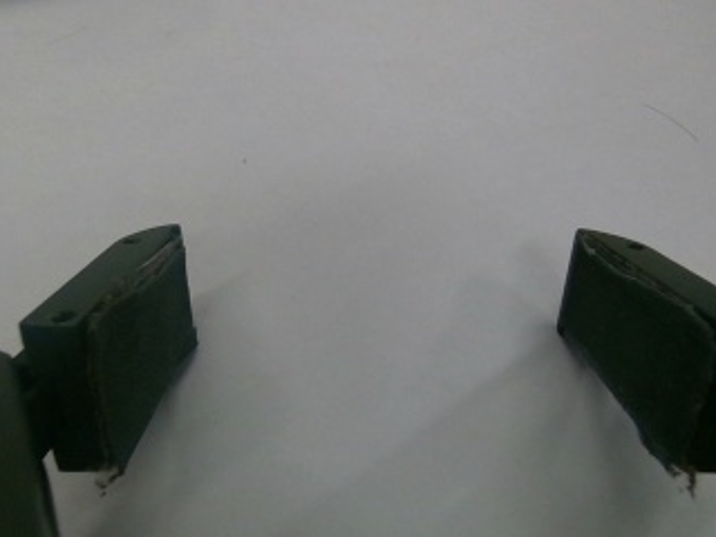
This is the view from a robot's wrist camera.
The point at x=240, y=278 sits 0.110 m from the camera.
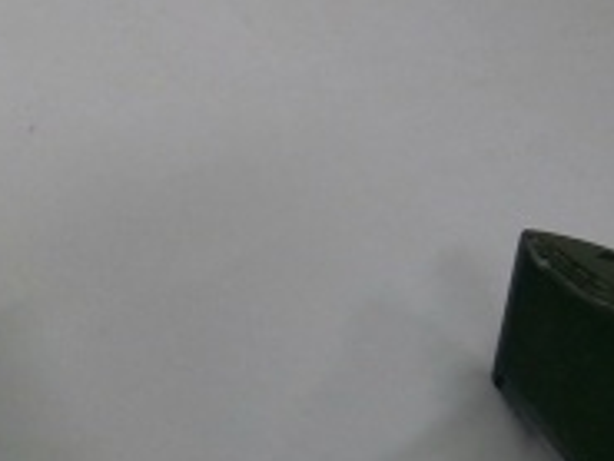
The point at x=101, y=286 sits 0.108 m from the camera.
